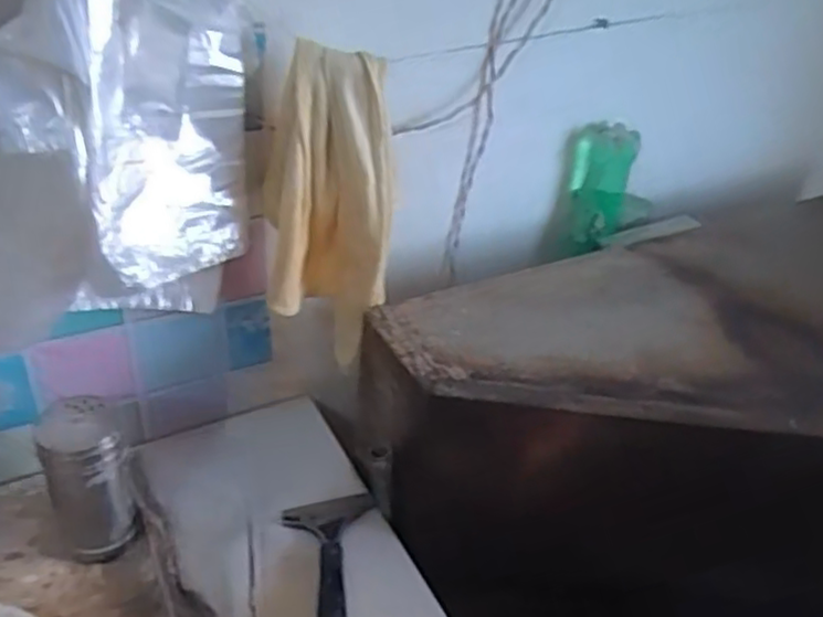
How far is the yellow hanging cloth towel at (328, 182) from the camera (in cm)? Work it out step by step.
Edges: (370, 54), (338, 364)
Real size ≈ 31.2 cm
Size in the image = sqrt((370 - 338)^2 + (364 - 54)^2) = 312 px
Focal length ≈ 760 px
Depth = focal length * real size / size in the image = 760 * 31.2 / 312 = 76.0 cm
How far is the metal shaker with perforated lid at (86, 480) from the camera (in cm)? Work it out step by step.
Edges: (67, 398), (112, 559)
Real size ≈ 16.4 cm
Size in the image = sqrt((112 - 67)^2 + (559 - 398)^2) = 167 px
Depth = focal length * real size / size in the image = 760 * 16.4 / 167 = 74.6 cm
